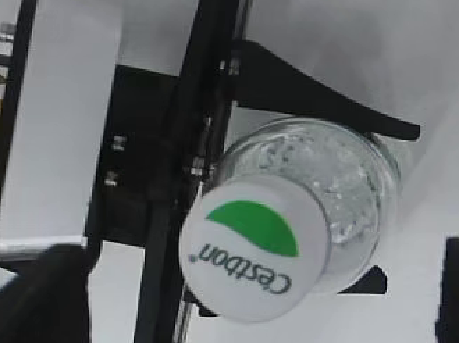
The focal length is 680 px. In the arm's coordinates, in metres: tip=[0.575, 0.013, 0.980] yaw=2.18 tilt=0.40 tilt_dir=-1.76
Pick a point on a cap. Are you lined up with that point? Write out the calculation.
Cap: pixel (256, 239)
Spot straight below the gripper: (298, 253)
Gap right in the image ≈ -0.009 m
Gap up in the image ≈ 0.003 m
Image right, in the arm's axes = (cos(yaw), sin(yaw)) = (cos(2.18), sin(2.18)) = (-0.572, 0.820)
Image up, in the arm's axes = (-sin(yaw), cos(yaw)) = (-0.820, -0.572)
Move = gap right × image right + gap up × image up = -0.009 × (-0.572, 0.820) + 0.003 × (-0.820, -0.572) = (0.003, -0.009) m
Goal = tip + move = (0.575, 0.013) + (0.003, -0.009) = (0.578, 0.004) m
Length of the move = √(0.003² + (-0.009)²) = 0.009 m
Lined up (within 0.02 m)? 0.009 < 0.02, so yes
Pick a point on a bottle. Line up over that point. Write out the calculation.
Bottle: pixel (295, 214)
Spot straight below the gripper: (298, 253)
Gap right in the image ≈ -0.001 m
Gap up in the image ≈ 0.007 m
Image right, in the arm's axes = (cos(yaw), sin(yaw)) = (cos(2.18), sin(2.18)) = (-0.572, 0.820)
Image up, in the arm's axes = (-sin(yaw), cos(yaw)) = (-0.820, -0.572)
Move = gap right × image right + gap up × image up = -0.001 × (-0.572, 0.820) + 0.007 × (-0.820, -0.572) = (-0.005, -0.005) m
Goal = tip + move = (0.575, 0.013) + (-0.005, -0.005) = (0.570, 0.008) m
Length of the move = √((-0.005)² + (-0.005)²) = 0.007 m
Lined up already (within 0.02 m)? 0.007 < 0.02, so yes
